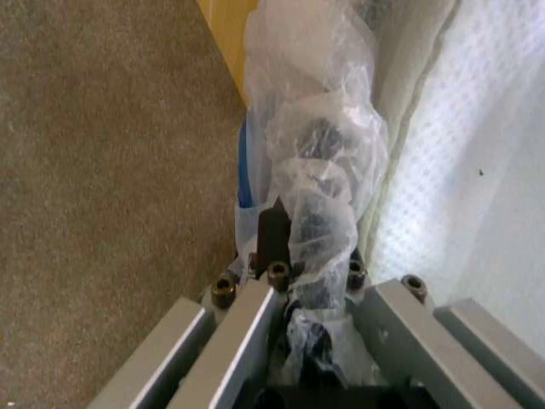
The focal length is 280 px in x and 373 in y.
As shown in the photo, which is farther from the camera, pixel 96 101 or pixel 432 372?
pixel 96 101

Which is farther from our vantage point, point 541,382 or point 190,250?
point 190,250

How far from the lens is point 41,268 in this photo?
0.991 feet

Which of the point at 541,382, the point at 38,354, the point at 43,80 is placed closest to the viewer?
the point at 541,382

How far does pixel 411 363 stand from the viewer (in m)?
0.07

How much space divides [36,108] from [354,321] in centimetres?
38.9

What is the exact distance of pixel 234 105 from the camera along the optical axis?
38.5 centimetres

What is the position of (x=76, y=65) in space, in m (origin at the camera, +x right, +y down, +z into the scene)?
(-0.236, -0.129, 0.333)

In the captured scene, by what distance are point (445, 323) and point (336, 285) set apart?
3.4 centimetres

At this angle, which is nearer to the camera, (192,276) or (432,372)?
(432,372)

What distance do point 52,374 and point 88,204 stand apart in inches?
5.57

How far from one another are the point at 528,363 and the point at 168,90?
15.03 inches

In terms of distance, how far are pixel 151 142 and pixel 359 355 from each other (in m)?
0.33

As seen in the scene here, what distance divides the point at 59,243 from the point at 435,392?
370 millimetres

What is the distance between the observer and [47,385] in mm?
292

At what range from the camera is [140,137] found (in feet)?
1.13

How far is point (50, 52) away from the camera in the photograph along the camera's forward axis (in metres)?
0.33

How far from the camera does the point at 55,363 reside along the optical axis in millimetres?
296

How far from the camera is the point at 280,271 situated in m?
0.11

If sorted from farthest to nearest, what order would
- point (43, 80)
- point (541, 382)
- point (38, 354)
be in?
point (43, 80) → point (38, 354) → point (541, 382)

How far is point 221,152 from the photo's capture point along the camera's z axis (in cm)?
37.3

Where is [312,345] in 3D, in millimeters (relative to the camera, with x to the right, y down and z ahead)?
(14, 35, 92)

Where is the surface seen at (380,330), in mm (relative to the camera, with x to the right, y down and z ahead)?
(35, 30, 89)
